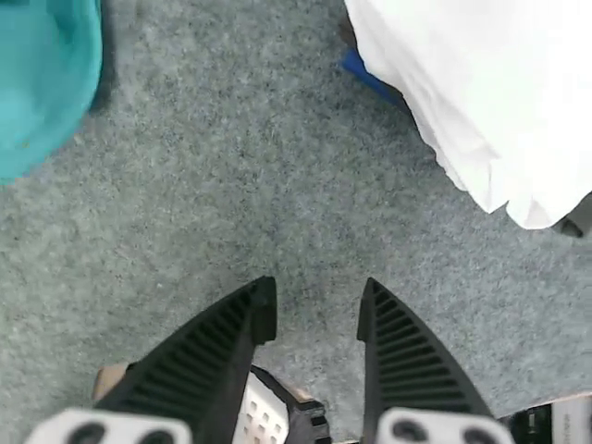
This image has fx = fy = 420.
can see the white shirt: yes
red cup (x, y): not in frame
